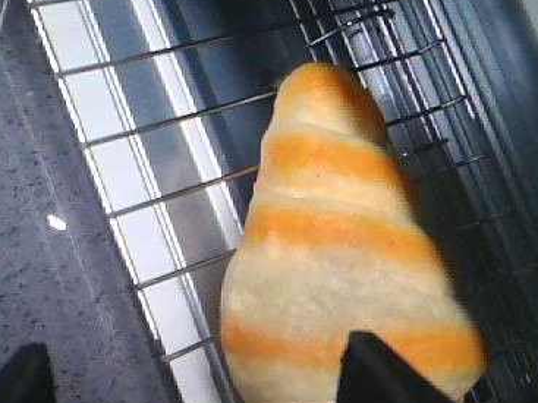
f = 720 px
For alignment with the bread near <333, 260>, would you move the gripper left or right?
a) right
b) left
a
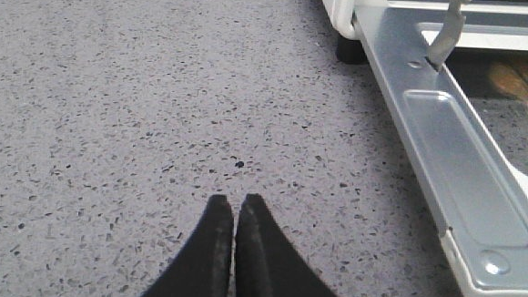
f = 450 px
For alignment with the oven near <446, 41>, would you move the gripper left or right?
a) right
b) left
a
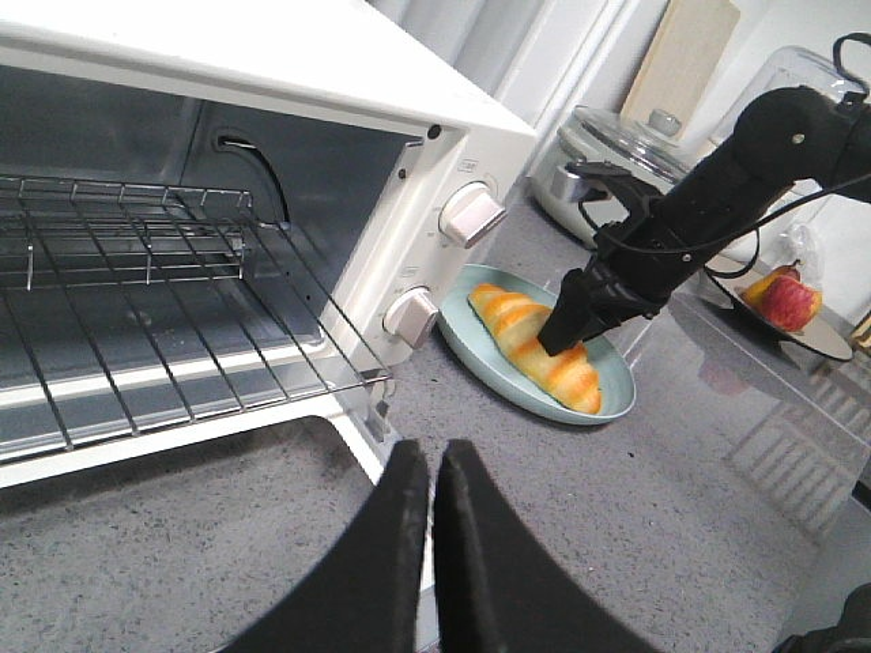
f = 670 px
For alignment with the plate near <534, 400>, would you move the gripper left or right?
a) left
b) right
b
